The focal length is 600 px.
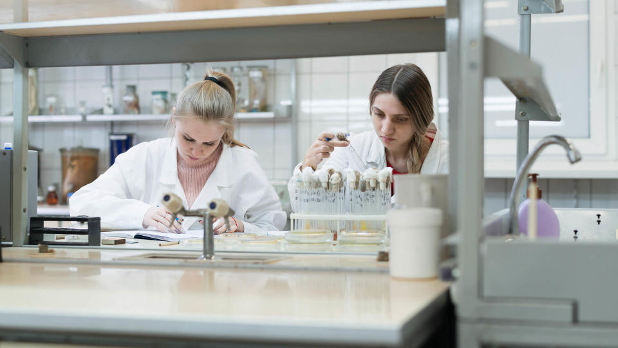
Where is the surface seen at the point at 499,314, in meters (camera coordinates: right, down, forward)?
(0.29, 0.21, 0.91)

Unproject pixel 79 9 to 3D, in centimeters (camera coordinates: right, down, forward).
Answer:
(-60, -43, 157)

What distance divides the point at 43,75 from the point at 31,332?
4250mm

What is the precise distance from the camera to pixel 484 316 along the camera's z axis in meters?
0.91

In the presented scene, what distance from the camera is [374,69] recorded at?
13.4ft

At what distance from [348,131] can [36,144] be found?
8.11 feet

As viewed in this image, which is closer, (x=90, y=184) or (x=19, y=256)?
(x=19, y=256)

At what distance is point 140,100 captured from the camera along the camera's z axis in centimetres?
444

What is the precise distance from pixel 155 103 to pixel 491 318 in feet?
11.8

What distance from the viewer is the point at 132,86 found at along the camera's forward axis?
14.0ft

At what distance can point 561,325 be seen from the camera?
35.5 inches

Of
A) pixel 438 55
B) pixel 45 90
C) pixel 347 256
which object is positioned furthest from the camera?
pixel 45 90

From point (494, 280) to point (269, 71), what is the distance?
3425mm

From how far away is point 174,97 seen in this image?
4285mm

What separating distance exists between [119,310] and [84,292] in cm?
19

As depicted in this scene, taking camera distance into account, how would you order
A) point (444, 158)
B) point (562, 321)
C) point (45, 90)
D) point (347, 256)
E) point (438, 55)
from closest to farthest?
point (562, 321) → point (347, 256) → point (444, 158) → point (438, 55) → point (45, 90)

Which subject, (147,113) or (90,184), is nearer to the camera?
(90,184)

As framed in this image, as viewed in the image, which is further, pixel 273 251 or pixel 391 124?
pixel 391 124

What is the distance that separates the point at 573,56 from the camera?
3.45 meters

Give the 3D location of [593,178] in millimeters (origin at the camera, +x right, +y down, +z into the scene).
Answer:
(1574, 23, 3334)

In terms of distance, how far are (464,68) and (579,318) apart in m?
0.42

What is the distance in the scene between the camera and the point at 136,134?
4461 millimetres

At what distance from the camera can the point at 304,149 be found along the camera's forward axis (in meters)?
4.18
